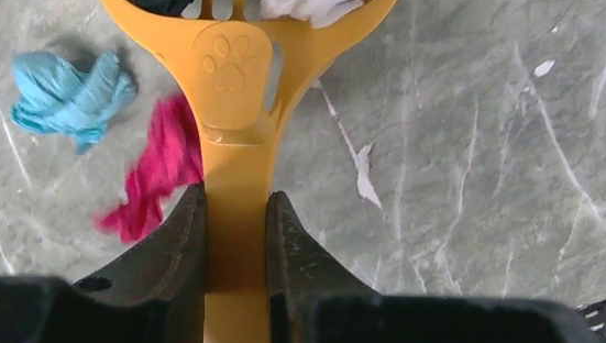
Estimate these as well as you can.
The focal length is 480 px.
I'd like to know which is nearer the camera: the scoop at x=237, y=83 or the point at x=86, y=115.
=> The scoop at x=237, y=83
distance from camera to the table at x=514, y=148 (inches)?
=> Approx. 8.5 in
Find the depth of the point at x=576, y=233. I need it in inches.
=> Approx. 9.3 in
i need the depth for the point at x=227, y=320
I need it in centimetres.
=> Approx. 12.9 cm
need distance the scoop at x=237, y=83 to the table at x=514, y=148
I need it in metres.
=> Approx. 0.148 m
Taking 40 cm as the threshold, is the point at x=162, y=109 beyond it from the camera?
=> No
